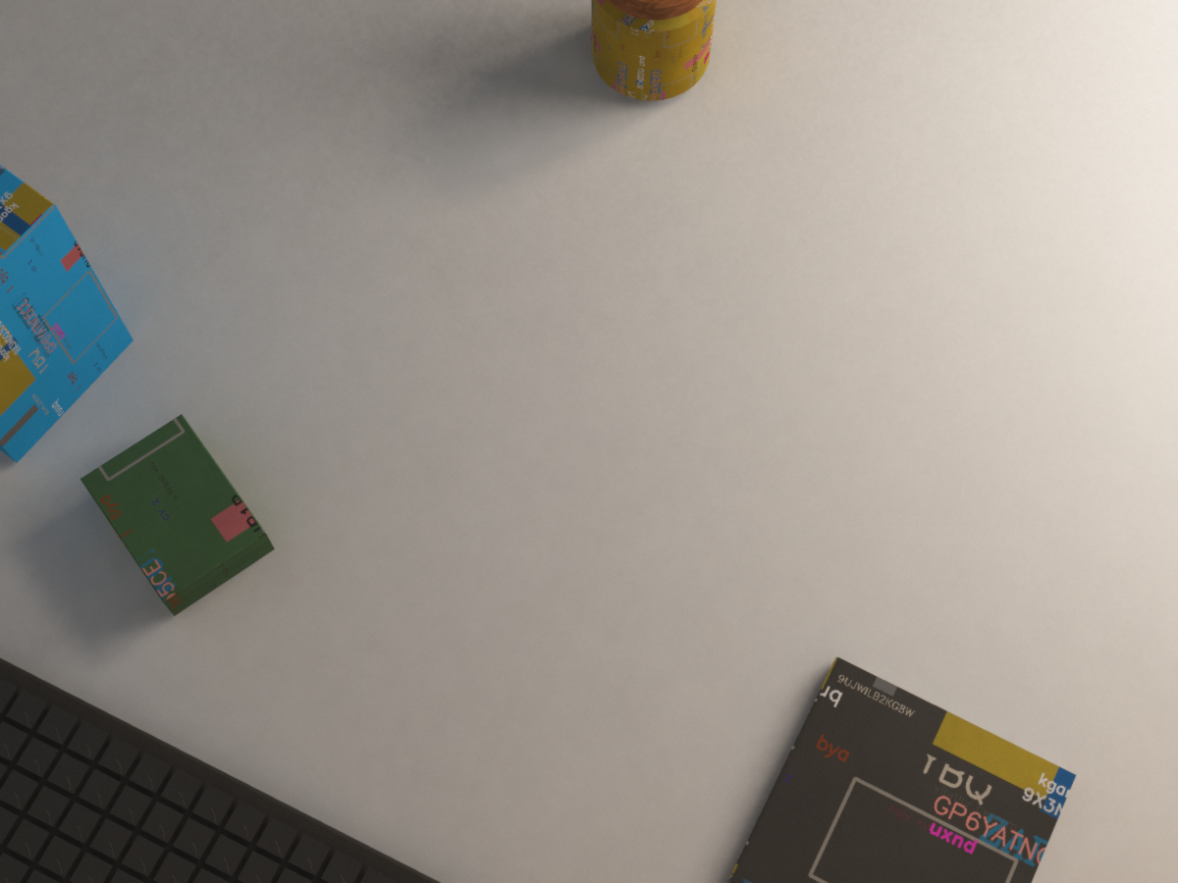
The surface at (867, 431) to the box at (178, 514), how far (cm)? Round it. Reply in plain English.
They're about 39 cm apart.

What's the camera's distance to the box at (178, 514) (cm)? Round it. Reply in plain English.
The box at (178, 514) sits about 93 cm away.

How far is the surface at (208, 768) from me, looking through this camera (cm)? Round it. Reply in plain English.
About 89 cm.

